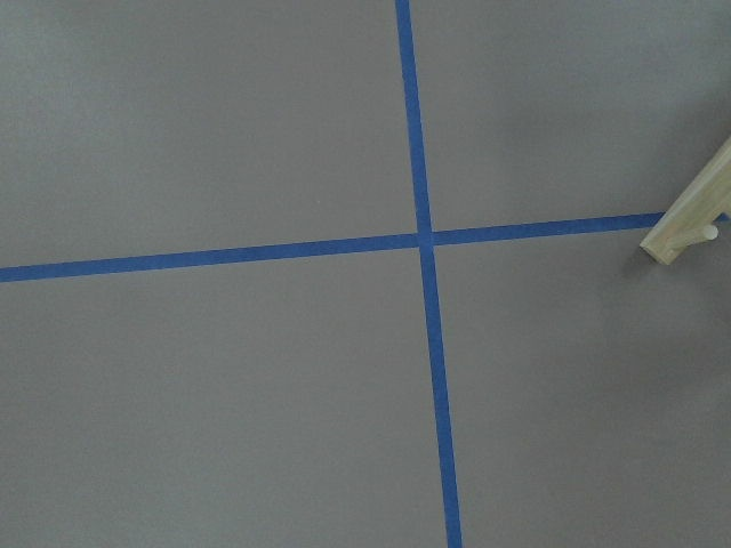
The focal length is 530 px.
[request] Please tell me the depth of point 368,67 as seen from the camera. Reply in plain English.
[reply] The estimated depth of point 368,67 from the camera is 37.3 cm.
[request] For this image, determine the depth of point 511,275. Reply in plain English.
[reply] Point 511,275 lies at roughly 36.5 cm from the camera.
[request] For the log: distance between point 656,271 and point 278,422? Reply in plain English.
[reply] Measured in 3D, the distance from point 656,271 to point 278,422 is 27.8 cm.
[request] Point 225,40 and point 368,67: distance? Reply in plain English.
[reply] Going straight from point 225,40 to point 368,67 covers 10.2 cm.
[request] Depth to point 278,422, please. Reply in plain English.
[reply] The distance between the camera and point 278,422 comes out to 35.7 cm.
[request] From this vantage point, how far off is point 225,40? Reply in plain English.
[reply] Measured from the camera, point 225,40 is 37.4 cm away.
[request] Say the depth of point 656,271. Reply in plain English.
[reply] Along the camera's viewing axis, point 656,271 is 36.5 cm out.
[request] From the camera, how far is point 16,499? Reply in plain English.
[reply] The depth of point 16,499 is 35.3 cm.
